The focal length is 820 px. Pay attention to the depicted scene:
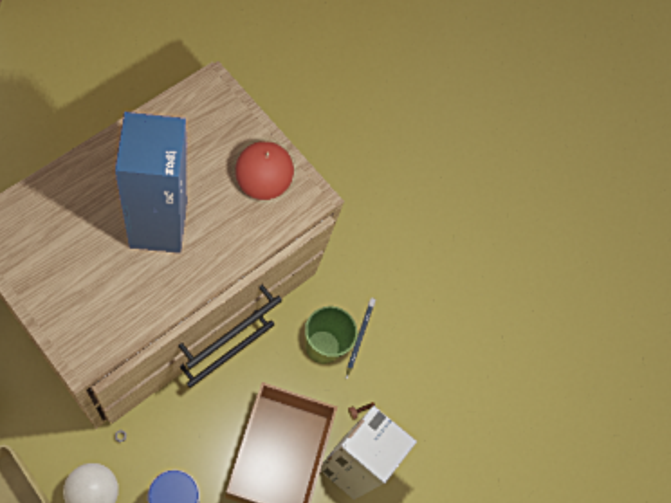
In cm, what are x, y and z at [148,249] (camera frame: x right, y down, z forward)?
(-23.9, -0.3, 103.3)

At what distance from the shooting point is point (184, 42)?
1439 mm

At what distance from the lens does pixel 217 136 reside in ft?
3.660

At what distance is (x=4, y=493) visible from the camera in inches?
43.28

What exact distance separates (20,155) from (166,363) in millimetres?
475

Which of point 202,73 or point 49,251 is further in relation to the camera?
point 202,73

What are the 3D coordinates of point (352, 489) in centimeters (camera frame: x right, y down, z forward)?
(2.4, 33.2, 113.8)

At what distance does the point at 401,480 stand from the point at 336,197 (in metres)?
0.430

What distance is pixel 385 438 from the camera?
3.339 ft

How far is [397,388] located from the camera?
125.8cm

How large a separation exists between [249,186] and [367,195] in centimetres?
37.4

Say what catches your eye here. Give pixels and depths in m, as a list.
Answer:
- jar (174,498): 1.050 m

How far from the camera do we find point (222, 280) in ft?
3.400

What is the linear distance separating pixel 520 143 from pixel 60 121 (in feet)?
2.584

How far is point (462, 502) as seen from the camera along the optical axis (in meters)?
1.208

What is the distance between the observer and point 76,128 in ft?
4.395
